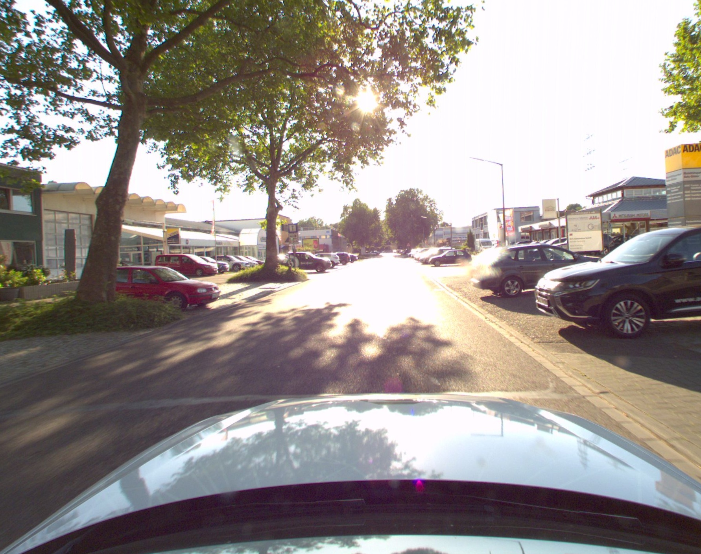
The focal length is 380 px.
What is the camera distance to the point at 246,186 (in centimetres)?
2735

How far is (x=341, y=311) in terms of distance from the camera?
10184mm

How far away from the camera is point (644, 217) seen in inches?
1149

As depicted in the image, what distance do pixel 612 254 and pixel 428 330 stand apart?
147 inches

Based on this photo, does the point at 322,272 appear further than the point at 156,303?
Yes

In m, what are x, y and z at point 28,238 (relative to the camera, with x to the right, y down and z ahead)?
(-17.37, -2.16, 22.34)

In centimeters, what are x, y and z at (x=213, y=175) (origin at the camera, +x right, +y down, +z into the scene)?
(-920, -687, 2649)

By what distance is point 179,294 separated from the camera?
12.4 meters

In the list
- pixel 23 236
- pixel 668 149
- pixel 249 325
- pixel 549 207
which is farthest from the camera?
pixel 549 207

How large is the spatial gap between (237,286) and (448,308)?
14386 millimetres

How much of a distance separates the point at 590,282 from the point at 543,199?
29.6 meters

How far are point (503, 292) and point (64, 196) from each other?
26015 mm

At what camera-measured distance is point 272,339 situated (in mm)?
7208

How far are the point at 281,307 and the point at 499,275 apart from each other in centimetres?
675

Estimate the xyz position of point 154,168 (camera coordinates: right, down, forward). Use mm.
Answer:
(-9065, -5073, 18430)

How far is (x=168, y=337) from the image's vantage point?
8507mm

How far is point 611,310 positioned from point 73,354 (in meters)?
9.22

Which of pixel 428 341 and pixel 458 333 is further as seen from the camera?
pixel 458 333

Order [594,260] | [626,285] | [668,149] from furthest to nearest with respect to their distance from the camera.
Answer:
[668,149] → [594,260] → [626,285]

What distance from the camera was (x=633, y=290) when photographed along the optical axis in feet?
19.1

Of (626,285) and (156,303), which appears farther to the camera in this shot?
(156,303)

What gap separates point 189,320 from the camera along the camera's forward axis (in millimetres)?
10782

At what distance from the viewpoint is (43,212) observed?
76.6 ft
